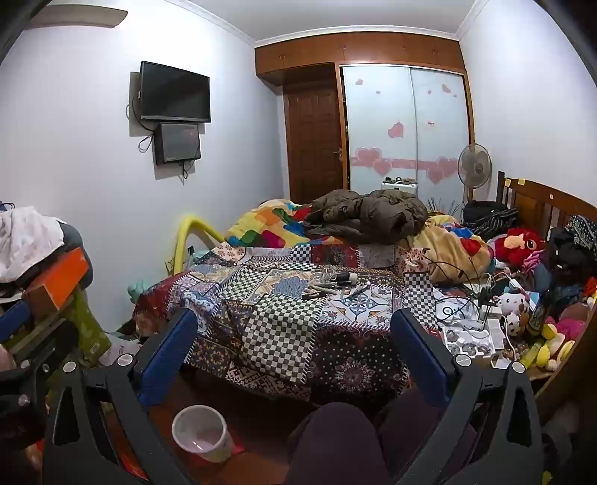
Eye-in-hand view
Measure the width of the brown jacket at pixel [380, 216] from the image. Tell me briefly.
201 millimeters, roughly.
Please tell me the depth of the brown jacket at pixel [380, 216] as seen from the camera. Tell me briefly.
Approximately 812 millimeters.
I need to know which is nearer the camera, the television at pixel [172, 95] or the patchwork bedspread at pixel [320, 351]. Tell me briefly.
The patchwork bedspread, I think.
